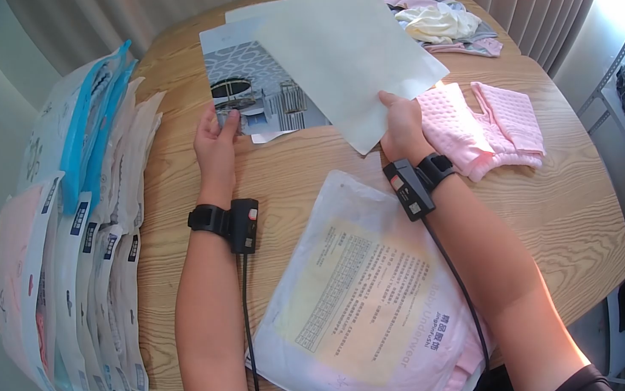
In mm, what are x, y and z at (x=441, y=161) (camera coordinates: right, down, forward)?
(154, -42, 287)

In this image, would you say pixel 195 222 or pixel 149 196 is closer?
pixel 195 222

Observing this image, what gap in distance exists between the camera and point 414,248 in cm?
29.4

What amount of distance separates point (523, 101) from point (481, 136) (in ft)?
0.608

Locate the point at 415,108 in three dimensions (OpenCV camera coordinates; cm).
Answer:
(13.9, -11.9, 32.4)

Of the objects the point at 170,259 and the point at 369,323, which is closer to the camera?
the point at 369,323

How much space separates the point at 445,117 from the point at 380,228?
21.1 centimetres

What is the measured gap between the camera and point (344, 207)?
339 mm

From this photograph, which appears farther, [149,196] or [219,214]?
[149,196]

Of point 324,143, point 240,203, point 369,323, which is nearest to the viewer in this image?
point 369,323

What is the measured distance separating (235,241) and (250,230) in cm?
2.3

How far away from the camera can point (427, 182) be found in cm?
28.6

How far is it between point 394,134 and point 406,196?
93 millimetres

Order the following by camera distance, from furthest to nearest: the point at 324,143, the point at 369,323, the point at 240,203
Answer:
the point at 324,143 > the point at 240,203 > the point at 369,323

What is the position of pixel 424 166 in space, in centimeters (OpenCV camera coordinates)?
(13.4, -3.6, 29.3)

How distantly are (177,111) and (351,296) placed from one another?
1.729 feet

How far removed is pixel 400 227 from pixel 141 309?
0.430m

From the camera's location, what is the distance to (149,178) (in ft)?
1.454

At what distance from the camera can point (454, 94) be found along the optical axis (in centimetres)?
37.8

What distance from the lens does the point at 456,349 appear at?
22.8 cm

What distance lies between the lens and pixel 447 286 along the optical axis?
0.891 ft

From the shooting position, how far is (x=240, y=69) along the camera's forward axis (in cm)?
34.0

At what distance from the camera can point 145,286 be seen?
356mm
